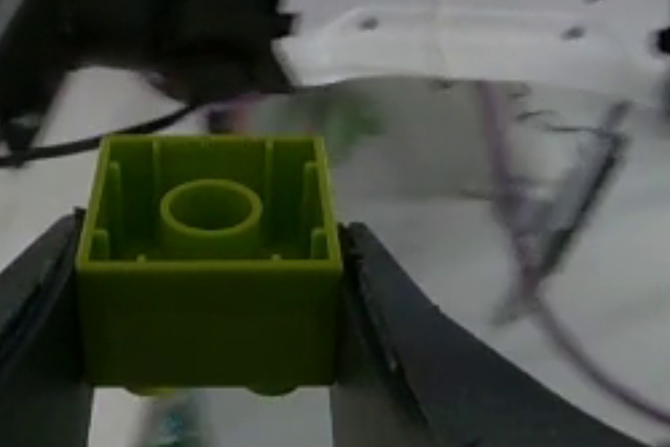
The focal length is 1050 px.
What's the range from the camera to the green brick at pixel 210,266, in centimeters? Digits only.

12.4

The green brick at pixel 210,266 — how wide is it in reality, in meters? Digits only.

0.031

